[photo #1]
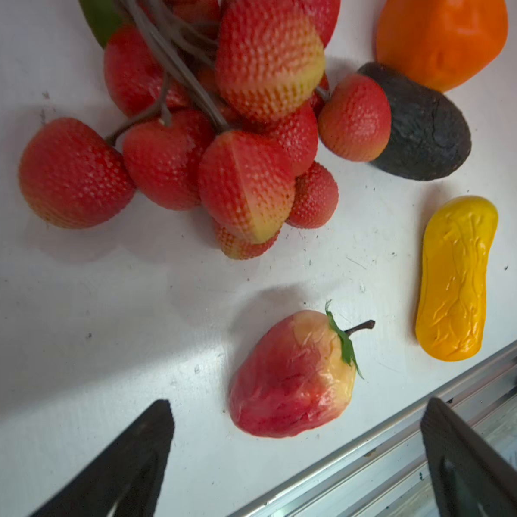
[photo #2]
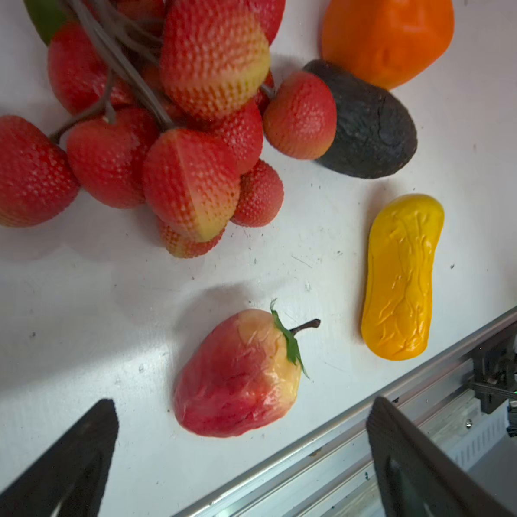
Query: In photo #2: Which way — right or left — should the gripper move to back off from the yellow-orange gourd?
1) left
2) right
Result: 1) left
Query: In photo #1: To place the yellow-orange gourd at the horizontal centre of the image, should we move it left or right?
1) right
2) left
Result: 2) left
